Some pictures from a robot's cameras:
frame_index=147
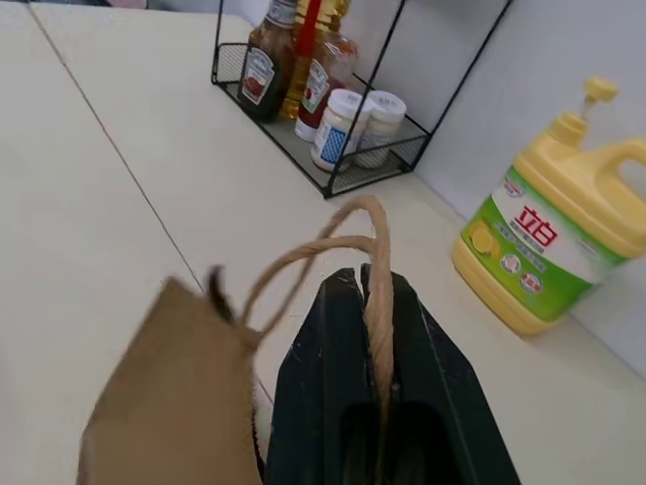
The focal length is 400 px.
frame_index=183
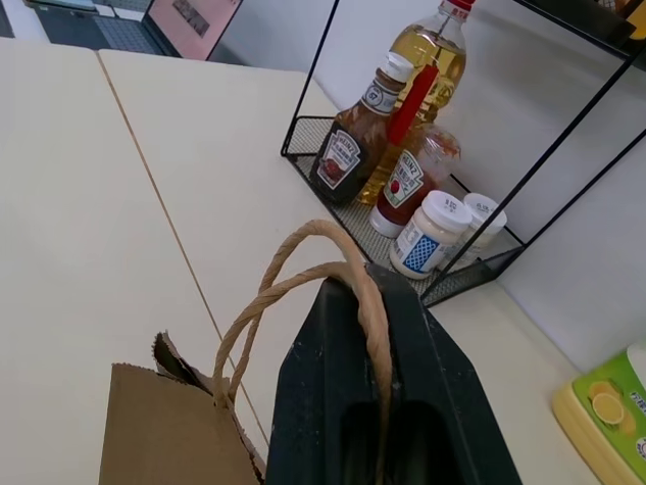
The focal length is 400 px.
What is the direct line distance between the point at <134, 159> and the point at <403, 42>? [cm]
They're about 34.1 cm apart.
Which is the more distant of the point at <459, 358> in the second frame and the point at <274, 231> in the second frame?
My answer is the point at <274, 231> in the second frame.
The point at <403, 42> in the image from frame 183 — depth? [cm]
It's 46.5 cm away.
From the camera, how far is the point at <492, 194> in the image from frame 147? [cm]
It's about 46.8 cm away.
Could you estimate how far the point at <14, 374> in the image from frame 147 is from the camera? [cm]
Maybe 27.8 cm.
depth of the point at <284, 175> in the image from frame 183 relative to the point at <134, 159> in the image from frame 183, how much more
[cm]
9.4 cm farther.
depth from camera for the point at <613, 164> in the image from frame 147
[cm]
About 38.9 cm from the camera.
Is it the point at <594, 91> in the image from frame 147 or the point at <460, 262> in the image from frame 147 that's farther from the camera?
Farther: the point at <460, 262> in the image from frame 147
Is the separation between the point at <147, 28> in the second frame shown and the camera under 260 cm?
yes
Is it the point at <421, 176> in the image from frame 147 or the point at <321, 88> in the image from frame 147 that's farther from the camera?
Farther: the point at <421, 176> in the image from frame 147
